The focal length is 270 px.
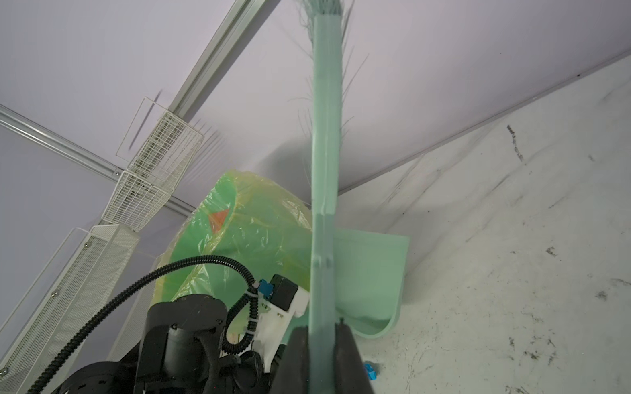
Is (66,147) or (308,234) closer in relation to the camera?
(308,234)

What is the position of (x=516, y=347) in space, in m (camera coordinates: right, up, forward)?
(0.219, -0.153, 0.299)

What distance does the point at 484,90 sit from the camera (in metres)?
0.436

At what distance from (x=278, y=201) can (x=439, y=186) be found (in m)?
0.276

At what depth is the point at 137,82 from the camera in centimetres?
52.0

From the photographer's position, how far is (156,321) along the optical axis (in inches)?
9.71

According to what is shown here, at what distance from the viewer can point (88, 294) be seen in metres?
0.601

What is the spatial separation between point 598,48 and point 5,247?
3.765ft

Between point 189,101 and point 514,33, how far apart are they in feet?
1.766

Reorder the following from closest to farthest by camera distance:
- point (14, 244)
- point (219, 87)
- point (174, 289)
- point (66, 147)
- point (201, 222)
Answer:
point (174, 289), point (219, 87), point (201, 222), point (14, 244), point (66, 147)

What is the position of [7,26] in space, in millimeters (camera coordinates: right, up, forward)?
(-546, 283, 474)

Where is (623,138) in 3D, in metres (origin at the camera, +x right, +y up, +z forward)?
(0.358, 0.064, 0.308)

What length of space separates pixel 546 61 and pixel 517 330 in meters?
0.355

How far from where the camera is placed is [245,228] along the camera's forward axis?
376 mm

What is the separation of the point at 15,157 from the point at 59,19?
400 millimetres

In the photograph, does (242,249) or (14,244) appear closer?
(242,249)

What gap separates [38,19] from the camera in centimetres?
45.4

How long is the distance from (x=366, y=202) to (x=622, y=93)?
39.7cm

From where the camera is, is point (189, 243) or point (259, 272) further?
point (189, 243)

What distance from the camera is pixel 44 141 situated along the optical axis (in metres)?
0.679

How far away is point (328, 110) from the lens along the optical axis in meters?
0.090

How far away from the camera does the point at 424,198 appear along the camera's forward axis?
0.478 meters

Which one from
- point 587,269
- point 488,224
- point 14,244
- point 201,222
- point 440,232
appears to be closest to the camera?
point 587,269
